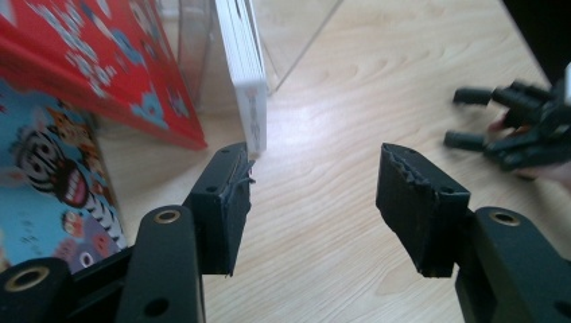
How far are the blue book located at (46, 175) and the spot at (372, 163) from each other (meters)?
approx. 0.271 m

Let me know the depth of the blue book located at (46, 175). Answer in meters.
approx. 0.155 m

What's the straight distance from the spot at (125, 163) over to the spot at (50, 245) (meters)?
approx. 0.092 m

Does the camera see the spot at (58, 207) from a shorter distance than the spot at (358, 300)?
yes

